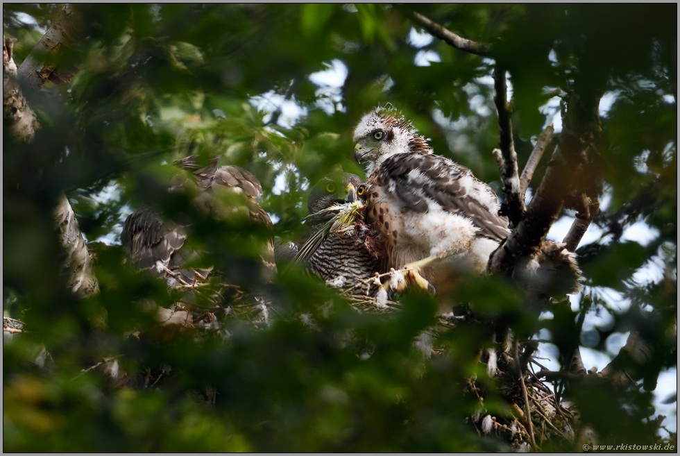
1. As seen in the photo, which lies farther from the camera: point <648, 303> or point <161, 248>?
point <161, 248>
2. The bird of prey @ <425, 203> is how far from the camera in cm?
112.7
3. distance the bird of prey @ <425, 203> and point <455, 179>
I need it in cm.
7.9
4. Determine whether point <548, 18> or point <455, 179> is closer to the camera.
point <548, 18>
